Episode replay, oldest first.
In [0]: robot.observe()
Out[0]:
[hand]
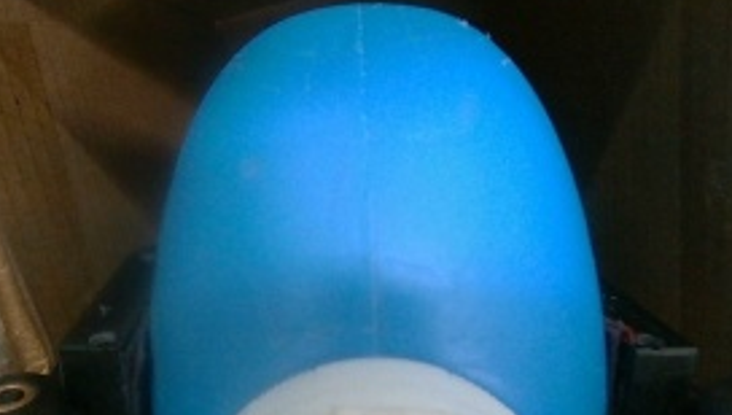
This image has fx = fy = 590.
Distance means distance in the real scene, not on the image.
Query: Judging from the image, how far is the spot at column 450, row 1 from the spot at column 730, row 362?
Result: About 16.5 centimetres.
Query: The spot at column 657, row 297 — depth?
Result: Its depth is about 9.0 centimetres.
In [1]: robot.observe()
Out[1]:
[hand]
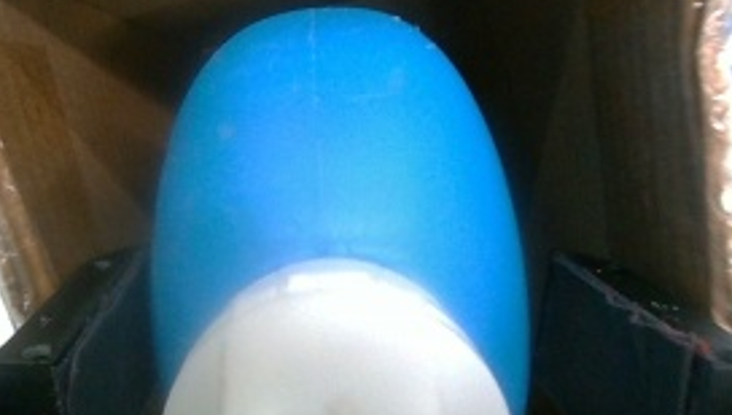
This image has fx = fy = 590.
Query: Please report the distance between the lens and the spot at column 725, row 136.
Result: The camera is 7.8 centimetres from the spot at column 725, row 136.
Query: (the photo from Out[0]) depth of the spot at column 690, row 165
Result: 8.9 centimetres.
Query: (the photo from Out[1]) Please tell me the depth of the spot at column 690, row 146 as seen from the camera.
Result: I'd estimate 8.2 centimetres.
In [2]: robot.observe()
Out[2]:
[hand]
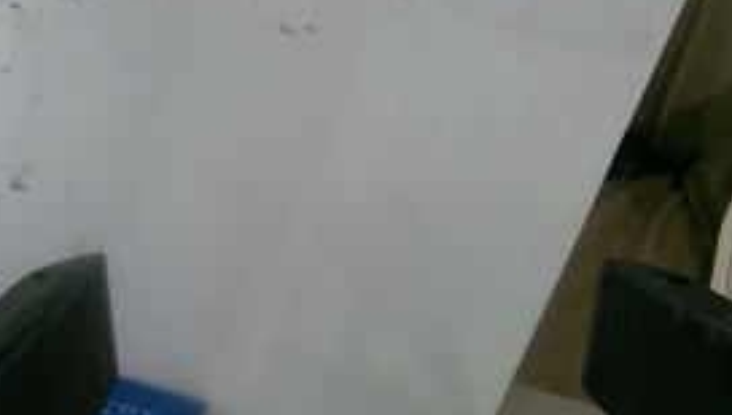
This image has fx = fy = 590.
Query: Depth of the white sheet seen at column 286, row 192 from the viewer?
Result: 27.2 centimetres from the camera.
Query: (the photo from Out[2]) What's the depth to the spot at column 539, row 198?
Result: Roughly 28.7 centimetres.
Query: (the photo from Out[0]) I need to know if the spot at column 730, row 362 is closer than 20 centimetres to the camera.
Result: yes
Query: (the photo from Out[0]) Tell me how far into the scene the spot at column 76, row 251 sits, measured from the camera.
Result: The depth is 7.8 centimetres.
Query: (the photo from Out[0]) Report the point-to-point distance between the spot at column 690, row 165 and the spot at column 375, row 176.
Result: I'd say 5.0 centimetres.
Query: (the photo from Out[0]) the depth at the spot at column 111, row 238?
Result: 9.0 centimetres.
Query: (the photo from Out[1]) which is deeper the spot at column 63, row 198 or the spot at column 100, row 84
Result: Probably the spot at column 100, row 84.
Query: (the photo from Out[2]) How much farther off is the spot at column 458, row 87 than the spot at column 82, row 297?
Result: 19.4 centimetres, approximately.
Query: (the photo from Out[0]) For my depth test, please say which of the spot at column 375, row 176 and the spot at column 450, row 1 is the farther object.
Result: Probably the spot at column 450, row 1.
